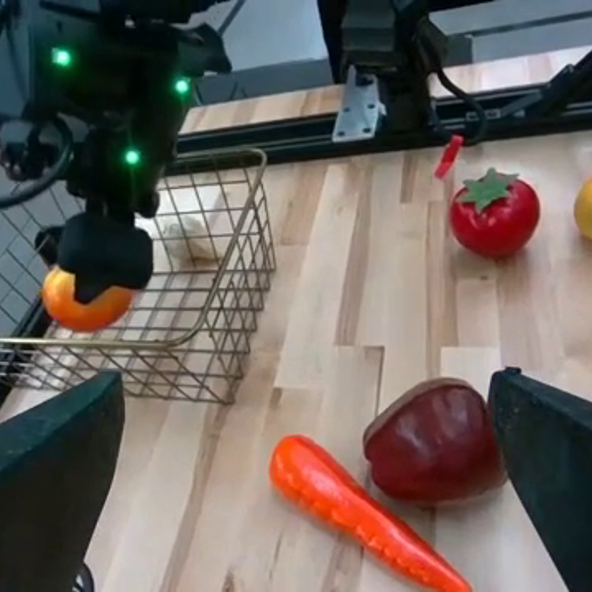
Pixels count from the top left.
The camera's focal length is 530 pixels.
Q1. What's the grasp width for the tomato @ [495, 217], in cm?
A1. 6.6 cm

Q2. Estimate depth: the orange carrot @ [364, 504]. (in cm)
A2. 32.8 cm

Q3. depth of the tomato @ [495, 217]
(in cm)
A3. 42.9 cm

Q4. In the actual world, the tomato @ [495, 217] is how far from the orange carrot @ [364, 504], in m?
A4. 0.251 m

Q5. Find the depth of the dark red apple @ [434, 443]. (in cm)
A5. 30.3 cm

